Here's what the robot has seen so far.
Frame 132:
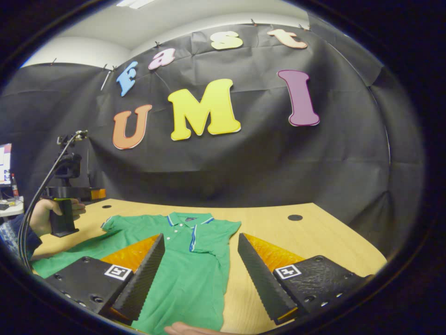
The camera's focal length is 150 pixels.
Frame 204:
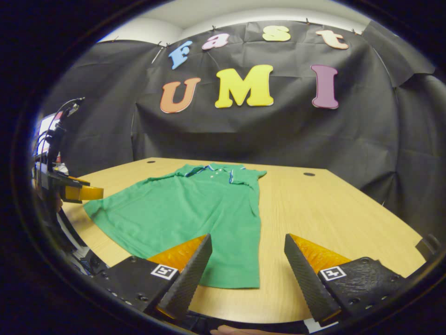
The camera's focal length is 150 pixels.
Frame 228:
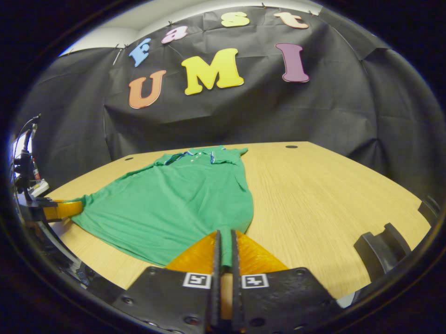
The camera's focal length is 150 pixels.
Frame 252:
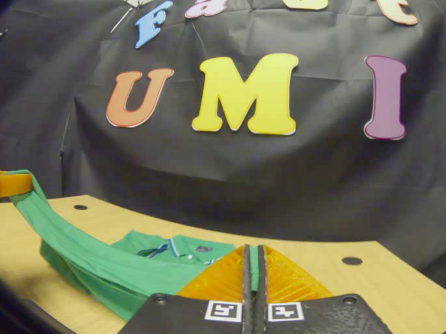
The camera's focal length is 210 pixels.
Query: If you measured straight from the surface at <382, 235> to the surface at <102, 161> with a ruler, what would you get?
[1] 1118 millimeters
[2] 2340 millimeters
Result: 1
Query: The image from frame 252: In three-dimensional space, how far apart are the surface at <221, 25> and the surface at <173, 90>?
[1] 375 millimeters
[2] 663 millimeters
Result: 1
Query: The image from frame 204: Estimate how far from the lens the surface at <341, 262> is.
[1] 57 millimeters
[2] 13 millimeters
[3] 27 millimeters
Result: 1
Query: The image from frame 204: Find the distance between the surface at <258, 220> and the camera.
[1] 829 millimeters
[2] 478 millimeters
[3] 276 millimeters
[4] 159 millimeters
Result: 3
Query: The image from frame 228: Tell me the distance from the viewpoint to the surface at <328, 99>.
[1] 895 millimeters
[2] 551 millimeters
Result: 2
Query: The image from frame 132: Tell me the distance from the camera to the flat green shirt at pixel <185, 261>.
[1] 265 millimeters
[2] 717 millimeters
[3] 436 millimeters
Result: 1
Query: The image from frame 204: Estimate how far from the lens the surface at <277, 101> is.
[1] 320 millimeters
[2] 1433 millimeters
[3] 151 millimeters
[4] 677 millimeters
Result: 4
